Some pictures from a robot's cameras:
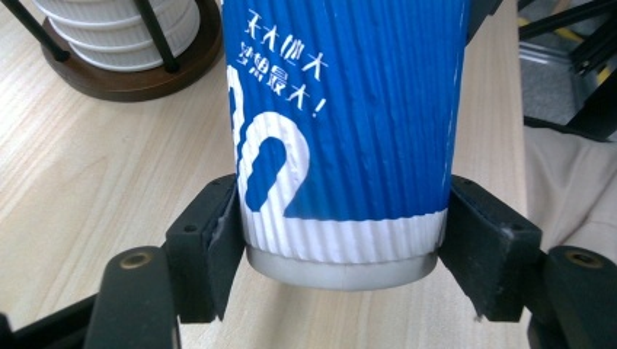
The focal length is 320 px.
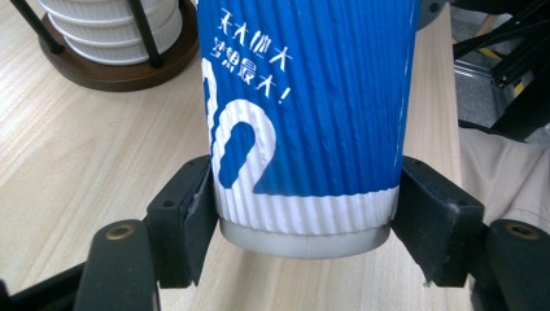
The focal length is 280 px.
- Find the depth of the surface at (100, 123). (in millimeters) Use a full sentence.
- The camera sees the surface at (100, 123) at a depth of 174 mm.
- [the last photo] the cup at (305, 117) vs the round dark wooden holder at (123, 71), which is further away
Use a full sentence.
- Given the cup at (305, 117) and the round dark wooden holder at (123, 71), the farther one from the lens is the round dark wooden holder.
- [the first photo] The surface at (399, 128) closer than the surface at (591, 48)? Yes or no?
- yes
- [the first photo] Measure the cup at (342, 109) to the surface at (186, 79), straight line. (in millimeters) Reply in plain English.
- Straight-line distance, the cup at (342, 109) to the surface at (186, 79): 159 mm.
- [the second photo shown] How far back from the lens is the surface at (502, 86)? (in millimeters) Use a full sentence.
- The surface at (502, 86) lies at roughly 1207 mm from the camera.
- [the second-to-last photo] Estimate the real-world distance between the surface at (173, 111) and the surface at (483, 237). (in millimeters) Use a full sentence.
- A straight line from the surface at (173, 111) to the surface at (483, 237) would be 173 mm long.
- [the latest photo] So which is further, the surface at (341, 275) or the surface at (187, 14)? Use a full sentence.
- Seen from the camera, of the surface at (341, 275) and the surface at (187, 14) the further one is the surface at (187, 14).
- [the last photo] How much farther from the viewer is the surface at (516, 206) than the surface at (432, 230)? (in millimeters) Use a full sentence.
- The surface at (516, 206) is more remote from the camera than the surface at (432, 230) by 187 mm.
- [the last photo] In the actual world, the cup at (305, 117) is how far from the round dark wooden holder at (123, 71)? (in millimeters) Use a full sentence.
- Measured in 3D, the distance from the cup at (305, 117) to the round dark wooden holder at (123, 71) is 169 mm.
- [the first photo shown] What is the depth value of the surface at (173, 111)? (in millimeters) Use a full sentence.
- In camera coordinates, the surface at (173, 111) has a depth of 185 mm.
